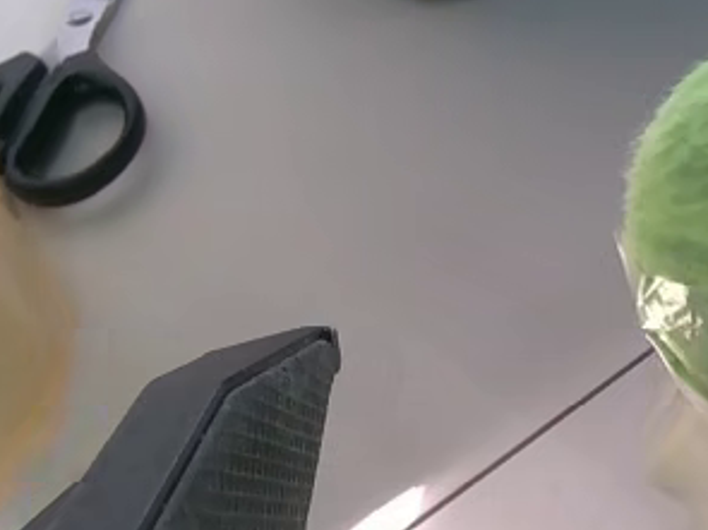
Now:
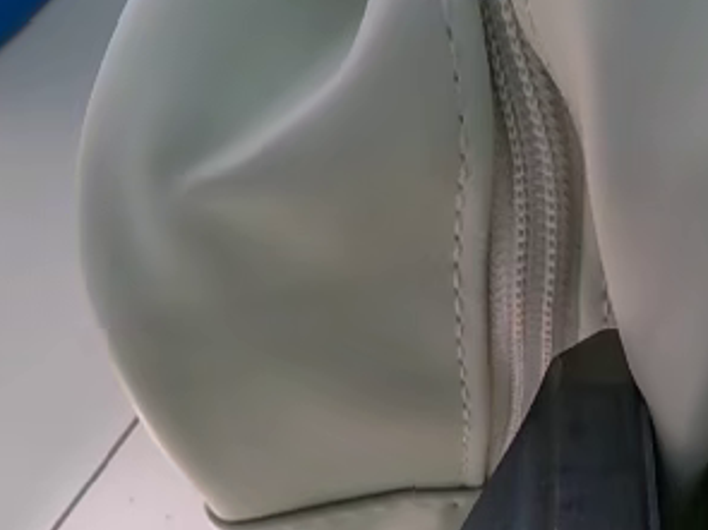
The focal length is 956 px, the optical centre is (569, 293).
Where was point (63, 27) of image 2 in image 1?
out of view
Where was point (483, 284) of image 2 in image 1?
out of view
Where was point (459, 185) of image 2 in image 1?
out of view
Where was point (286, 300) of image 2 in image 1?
out of view
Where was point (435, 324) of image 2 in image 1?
out of view
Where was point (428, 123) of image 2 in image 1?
out of view
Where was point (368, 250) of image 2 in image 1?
out of view
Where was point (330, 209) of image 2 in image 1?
out of view
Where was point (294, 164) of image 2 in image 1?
out of view
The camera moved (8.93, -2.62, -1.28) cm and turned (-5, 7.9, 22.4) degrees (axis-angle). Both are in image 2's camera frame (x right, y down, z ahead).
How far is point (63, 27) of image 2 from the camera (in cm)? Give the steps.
In image 1: out of view, so can't triangulate
Estimated depth: about 32.8 cm
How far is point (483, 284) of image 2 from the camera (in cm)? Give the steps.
In image 1: out of view, so can't triangulate
Estimated depth: about 10.4 cm
